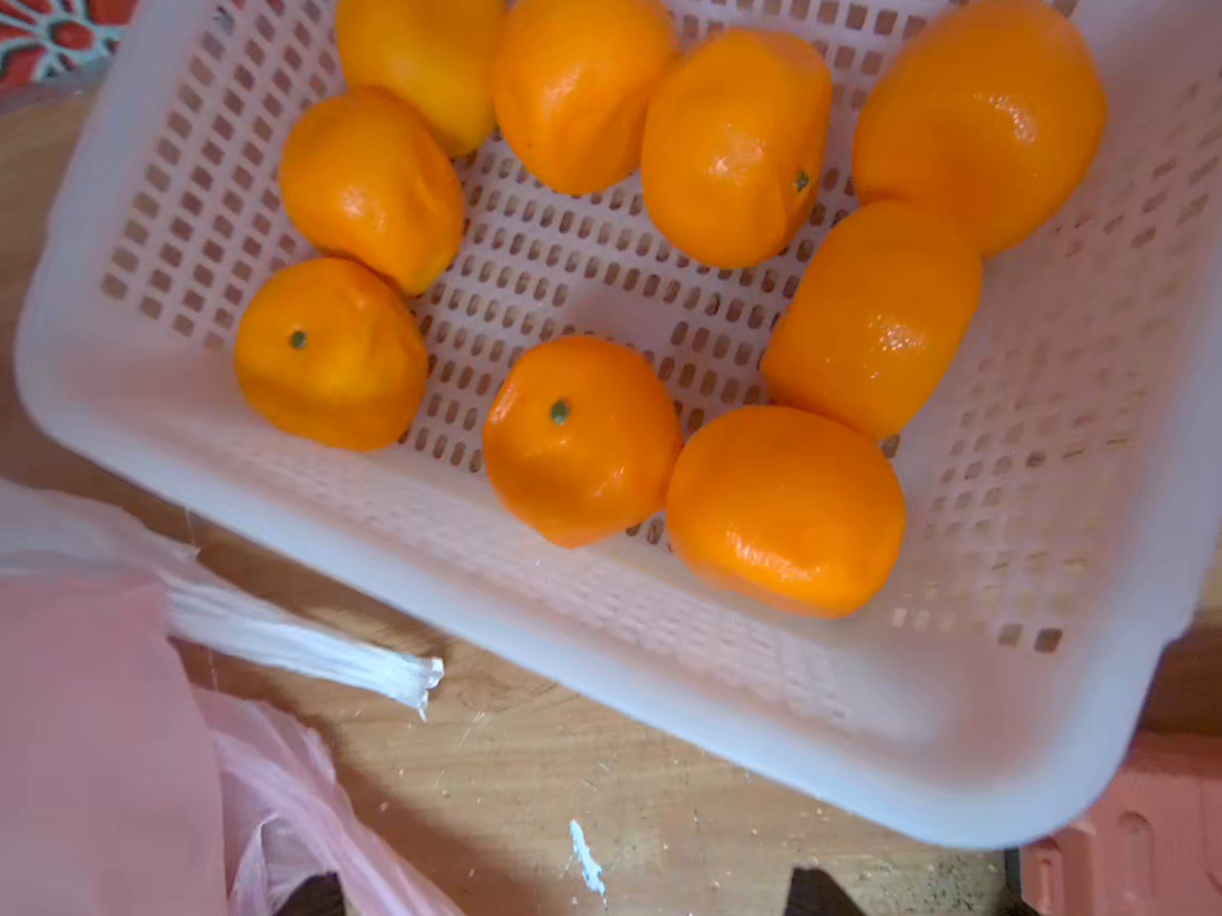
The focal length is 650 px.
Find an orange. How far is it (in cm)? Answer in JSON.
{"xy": [986, 111], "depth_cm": 20.3}
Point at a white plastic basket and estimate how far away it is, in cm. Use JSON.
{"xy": [947, 710], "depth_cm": 18.2}
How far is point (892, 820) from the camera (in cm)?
15.5
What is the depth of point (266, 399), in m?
0.264
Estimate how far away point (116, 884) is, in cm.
22.1
